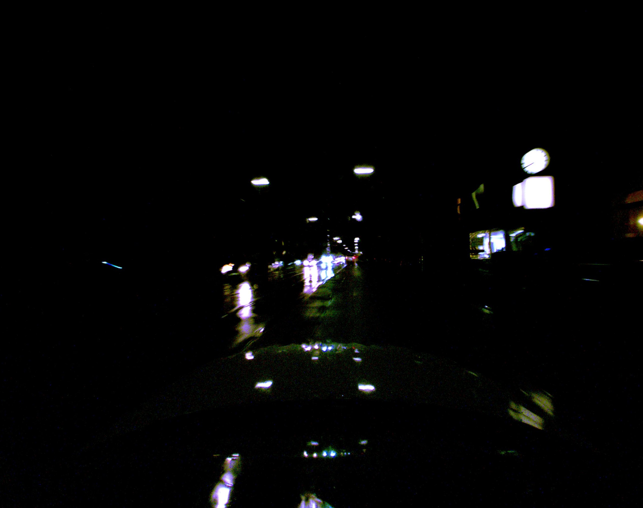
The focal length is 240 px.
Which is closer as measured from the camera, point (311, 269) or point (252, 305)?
point (252, 305)

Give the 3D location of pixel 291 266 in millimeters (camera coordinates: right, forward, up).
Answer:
(-5548, 38789, -2241)

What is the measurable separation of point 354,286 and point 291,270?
1176 inches

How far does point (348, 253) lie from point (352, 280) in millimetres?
40909

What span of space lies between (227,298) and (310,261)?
29.0 meters

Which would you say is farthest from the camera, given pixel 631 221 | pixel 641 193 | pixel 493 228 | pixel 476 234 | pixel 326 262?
pixel 326 262

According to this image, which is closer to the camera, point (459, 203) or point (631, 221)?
point (631, 221)

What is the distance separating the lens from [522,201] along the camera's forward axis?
8.72 meters

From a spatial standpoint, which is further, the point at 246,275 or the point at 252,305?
the point at 246,275

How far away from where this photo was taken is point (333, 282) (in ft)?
46.5

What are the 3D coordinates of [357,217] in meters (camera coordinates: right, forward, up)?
(6.47, 49.14, 7.05)

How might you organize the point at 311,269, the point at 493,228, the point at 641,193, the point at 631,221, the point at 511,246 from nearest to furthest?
the point at 641,193 → the point at 631,221 → the point at 511,246 → the point at 493,228 → the point at 311,269

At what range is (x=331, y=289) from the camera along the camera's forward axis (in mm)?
11332

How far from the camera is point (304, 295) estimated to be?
920 centimetres

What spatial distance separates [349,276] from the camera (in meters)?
18.6

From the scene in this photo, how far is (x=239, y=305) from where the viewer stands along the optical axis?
305 inches

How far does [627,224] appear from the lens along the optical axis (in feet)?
35.2

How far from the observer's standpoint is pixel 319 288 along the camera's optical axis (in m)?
11.4

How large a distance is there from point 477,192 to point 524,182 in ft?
48.9

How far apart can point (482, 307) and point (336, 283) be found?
7.81 m

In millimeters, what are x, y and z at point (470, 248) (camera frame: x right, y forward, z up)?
(13479, 22450, 363)

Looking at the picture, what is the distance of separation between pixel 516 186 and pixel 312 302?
28.0 feet

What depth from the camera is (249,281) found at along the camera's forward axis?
16889 millimetres
